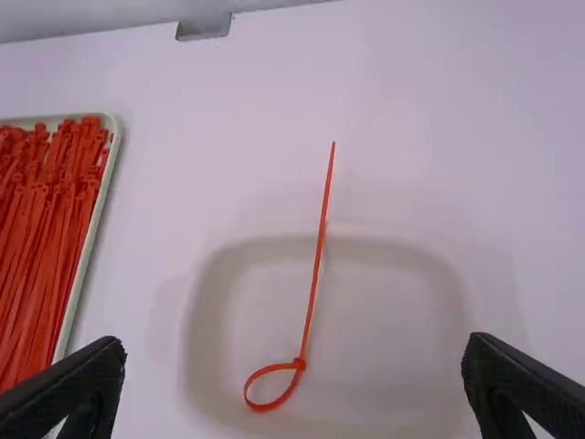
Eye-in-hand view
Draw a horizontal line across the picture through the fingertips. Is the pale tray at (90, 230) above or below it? Above
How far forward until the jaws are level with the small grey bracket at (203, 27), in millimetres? 386 mm
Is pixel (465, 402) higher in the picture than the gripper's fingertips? No
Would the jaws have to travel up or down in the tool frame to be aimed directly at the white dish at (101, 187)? Down
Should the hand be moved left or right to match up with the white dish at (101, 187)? Left
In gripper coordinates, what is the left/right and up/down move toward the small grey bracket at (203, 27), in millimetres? Left by 104 mm, up by 96 mm
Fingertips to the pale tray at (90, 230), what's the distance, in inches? 11.5 in
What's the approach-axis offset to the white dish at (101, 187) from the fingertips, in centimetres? 24.2 cm
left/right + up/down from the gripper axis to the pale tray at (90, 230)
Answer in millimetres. Left by 184 mm, down by 72 mm
